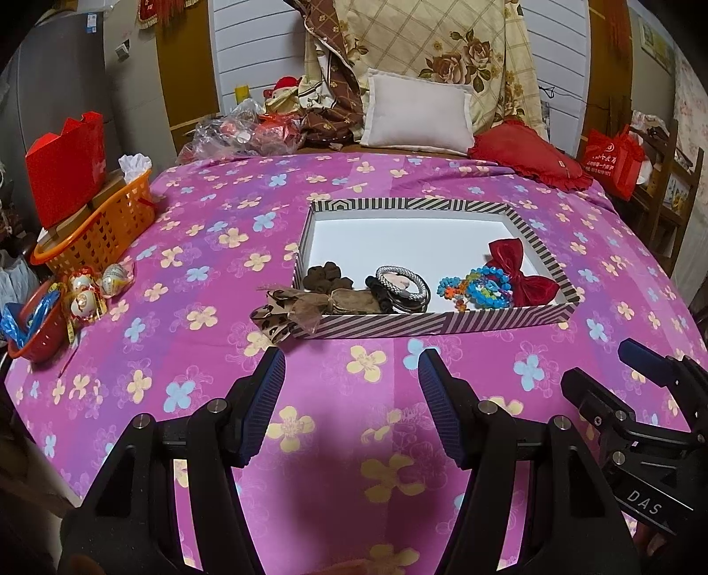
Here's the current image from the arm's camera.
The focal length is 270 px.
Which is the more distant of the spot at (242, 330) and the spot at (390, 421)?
spot at (242, 330)
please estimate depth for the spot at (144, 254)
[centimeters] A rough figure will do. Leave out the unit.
39
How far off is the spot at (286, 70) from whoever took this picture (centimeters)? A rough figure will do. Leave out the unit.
87
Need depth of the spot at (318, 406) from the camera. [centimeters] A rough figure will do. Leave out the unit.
22
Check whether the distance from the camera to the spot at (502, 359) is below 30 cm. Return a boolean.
true
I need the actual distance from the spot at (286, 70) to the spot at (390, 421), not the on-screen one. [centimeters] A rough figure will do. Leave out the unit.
128
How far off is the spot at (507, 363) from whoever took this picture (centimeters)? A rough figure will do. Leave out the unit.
23
